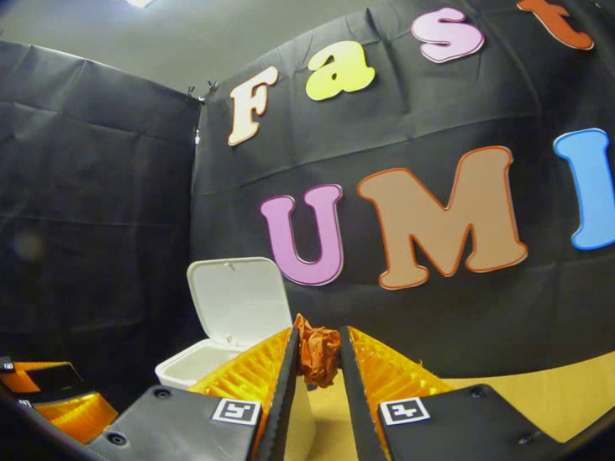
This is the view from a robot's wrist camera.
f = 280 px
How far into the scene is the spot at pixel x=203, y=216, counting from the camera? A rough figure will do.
I'd estimate 105cm.
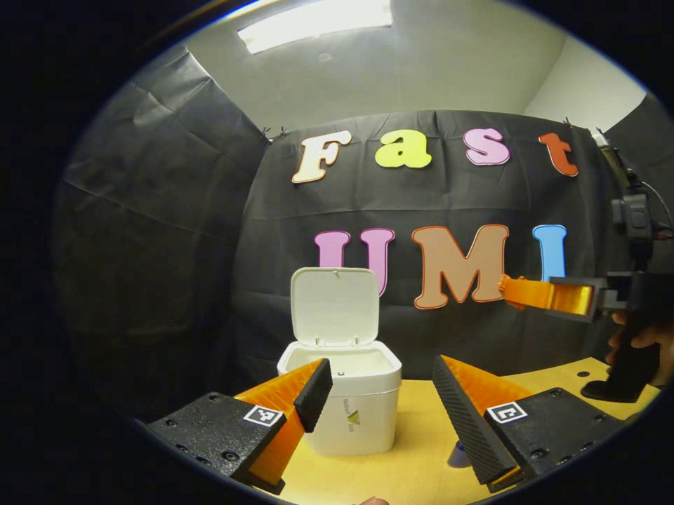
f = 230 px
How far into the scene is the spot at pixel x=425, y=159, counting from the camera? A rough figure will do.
I'd estimate 74cm.
